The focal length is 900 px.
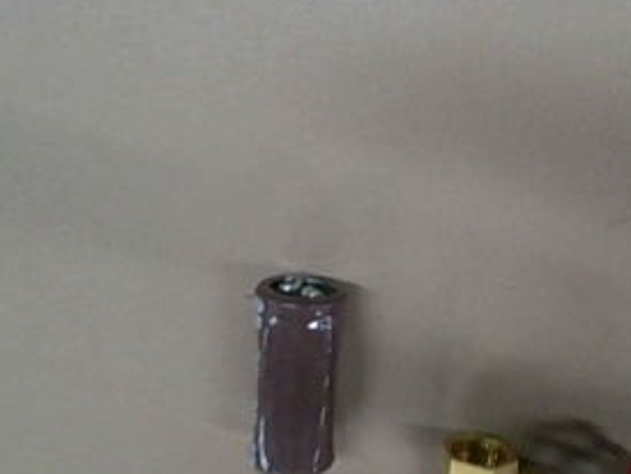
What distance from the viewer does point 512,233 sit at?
0.943ft

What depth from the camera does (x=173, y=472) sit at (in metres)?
0.33

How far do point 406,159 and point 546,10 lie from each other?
6.4 cm

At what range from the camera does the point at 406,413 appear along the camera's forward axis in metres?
0.31

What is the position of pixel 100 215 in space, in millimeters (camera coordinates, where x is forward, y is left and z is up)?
(311, 72, 7)

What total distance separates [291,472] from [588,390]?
0.10 m

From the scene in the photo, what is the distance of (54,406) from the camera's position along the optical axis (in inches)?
13.07

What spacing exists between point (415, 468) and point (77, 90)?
0.17 metres

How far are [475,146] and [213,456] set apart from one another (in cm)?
14.6

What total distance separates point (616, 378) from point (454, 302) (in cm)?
6.1

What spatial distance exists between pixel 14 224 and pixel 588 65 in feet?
0.65

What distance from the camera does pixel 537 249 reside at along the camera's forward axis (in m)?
0.29

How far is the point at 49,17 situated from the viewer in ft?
0.98

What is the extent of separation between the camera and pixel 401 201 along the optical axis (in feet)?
0.96

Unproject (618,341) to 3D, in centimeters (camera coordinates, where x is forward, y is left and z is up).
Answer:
(28.9, -10.1, -3.5)

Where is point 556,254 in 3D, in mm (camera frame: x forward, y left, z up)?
(286, -79, -6)

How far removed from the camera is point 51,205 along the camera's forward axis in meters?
0.31

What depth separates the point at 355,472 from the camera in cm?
31.8
